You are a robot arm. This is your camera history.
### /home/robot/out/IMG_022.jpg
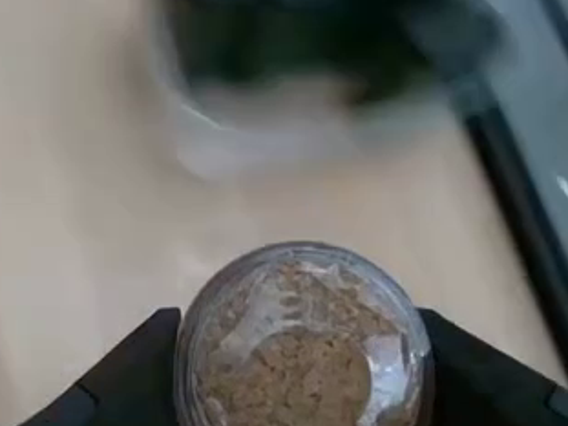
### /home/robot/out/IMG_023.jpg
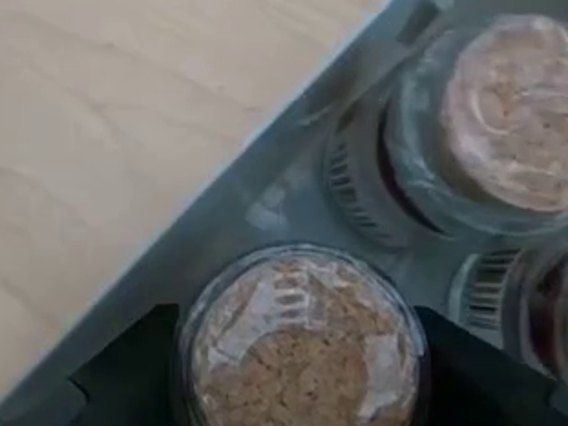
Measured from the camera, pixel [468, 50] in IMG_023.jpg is 0.094 metres away.
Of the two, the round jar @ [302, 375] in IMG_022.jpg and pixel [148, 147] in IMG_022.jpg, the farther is pixel [148, 147] in IMG_022.jpg.
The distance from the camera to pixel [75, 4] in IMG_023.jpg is 0.148 metres.
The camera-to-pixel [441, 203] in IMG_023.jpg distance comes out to 0.095 metres.
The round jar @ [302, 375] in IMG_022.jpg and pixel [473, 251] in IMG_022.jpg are 0.314 metres apart.
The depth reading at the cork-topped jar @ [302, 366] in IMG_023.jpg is 0.081 metres.
